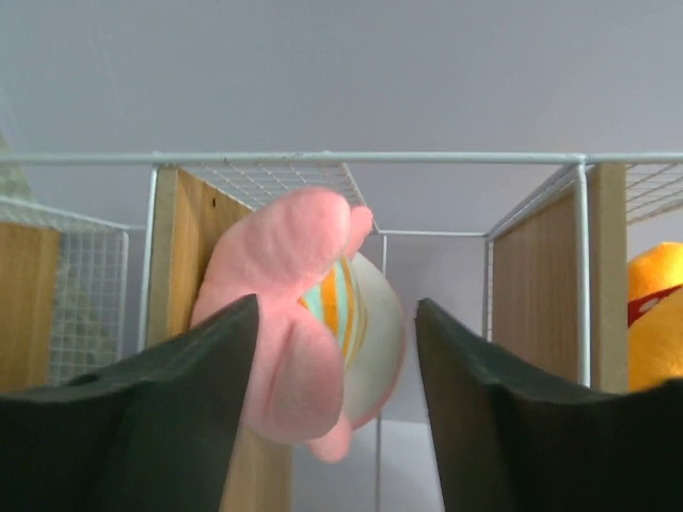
Straight-line range from the fingertips to the pink-hatted doll at column 331, row 346: 0.7 in.
